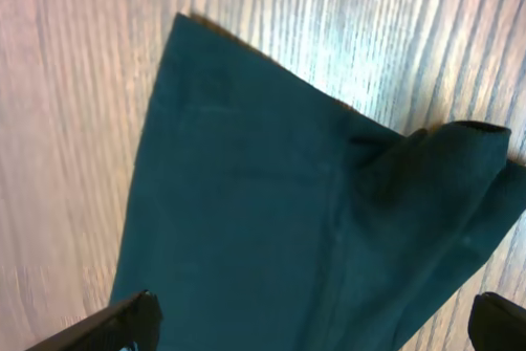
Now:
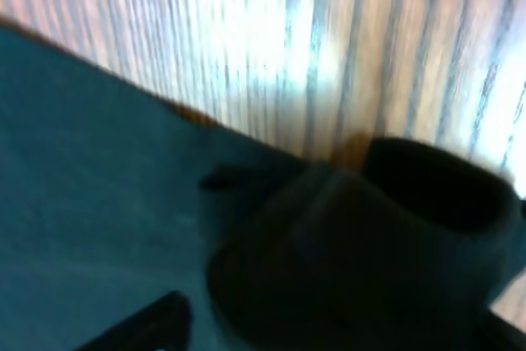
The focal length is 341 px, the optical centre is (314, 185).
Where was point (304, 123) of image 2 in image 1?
[407, 115]
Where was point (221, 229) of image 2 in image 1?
[346, 175]
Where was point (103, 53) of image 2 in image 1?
[302, 70]
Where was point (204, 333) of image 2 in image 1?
[316, 250]
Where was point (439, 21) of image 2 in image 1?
[488, 66]
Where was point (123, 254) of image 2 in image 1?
[277, 189]
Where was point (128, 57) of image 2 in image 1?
[315, 72]
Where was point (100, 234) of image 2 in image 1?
[267, 174]
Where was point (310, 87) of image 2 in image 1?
[413, 95]
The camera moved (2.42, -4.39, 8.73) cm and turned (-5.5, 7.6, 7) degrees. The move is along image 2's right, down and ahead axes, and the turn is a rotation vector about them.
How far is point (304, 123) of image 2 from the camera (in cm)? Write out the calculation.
Same point in image 1: (407, 115)
Lens distortion: small
Without the rotation = (407, 115) rotated by (5.5, -7.6, -7) degrees = (351, 74)
Disparity in y = 74 − 123 = -49 px
Pixels from centre = 74 − 185 = -111 px
Depth = (focal length × move down − pixels from centre × move ahead) / disparity = (341 × (-4.39) − (-111) × 8.73) / (-49) = (-1496.99 − (-969.03)) / (-49) = -527.96 / (-49) = 10.8 cm
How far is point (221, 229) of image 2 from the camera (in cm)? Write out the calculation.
Same point in image 1: (346, 175)
Lens distortion: small
Without the rotation = (346, 175) rotated by (5.5, -7.6, -7) degrees = (297, 141)
Disparity in y = 141 − 229 = -88 px
Pixels from centre = 141 − 185 = -44 px
Depth = (focal length × move down − pixels from centre × move ahead) / disparity = (341 × (-4.39) − (-44) × 8.73) / (-88) = (-1496.99 − (-384.12)) / (-88) = -1112.87 / (-88) = 12.6 cm
